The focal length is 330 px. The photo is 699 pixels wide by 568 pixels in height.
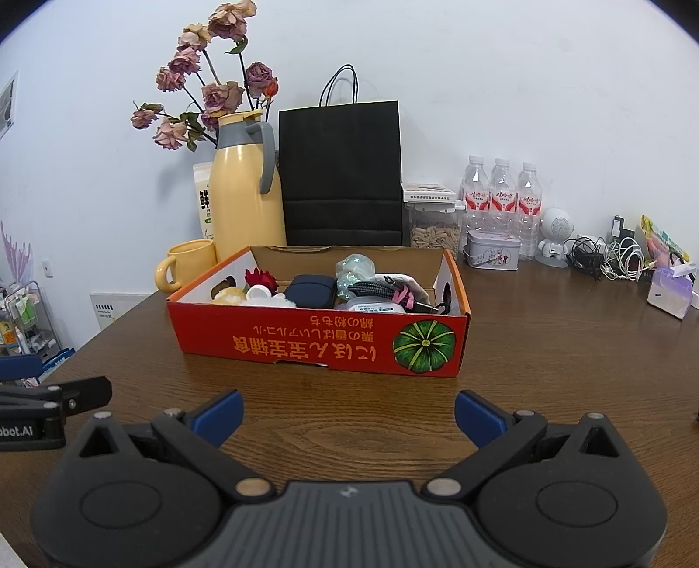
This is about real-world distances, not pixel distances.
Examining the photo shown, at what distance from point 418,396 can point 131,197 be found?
103.7 centimetres

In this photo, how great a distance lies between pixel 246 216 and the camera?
0.524 meters

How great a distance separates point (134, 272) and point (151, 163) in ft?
1.282

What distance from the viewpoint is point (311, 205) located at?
641 mm

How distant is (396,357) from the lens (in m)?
0.307

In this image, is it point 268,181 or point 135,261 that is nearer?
point 268,181

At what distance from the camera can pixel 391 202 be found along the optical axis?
0.602 m

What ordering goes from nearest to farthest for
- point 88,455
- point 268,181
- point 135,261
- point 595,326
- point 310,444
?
point 88,455, point 310,444, point 595,326, point 268,181, point 135,261

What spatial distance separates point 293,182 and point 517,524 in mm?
681

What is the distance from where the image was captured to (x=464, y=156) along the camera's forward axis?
0.636m

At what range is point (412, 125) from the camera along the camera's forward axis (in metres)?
0.626

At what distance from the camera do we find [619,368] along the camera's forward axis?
11.50 inches

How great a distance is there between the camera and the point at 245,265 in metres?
0.503

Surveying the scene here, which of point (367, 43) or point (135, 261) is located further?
point (135, 261)

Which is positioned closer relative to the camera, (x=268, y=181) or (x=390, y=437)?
(x=390, y=437)

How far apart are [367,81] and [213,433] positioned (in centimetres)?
75.5

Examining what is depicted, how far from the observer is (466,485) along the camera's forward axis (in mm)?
56

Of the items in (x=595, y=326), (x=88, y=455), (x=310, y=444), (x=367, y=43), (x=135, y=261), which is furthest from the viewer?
(x=135, y=261)

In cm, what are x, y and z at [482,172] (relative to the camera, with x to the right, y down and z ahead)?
(28.6, -30.9, 61.3)

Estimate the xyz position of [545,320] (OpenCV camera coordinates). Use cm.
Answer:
(28.2, 0.7, 41.0)

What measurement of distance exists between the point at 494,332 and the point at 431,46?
25.11 inches

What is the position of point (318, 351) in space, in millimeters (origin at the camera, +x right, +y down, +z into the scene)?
(-31, 36, 320)

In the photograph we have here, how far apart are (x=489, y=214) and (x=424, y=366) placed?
481 mm
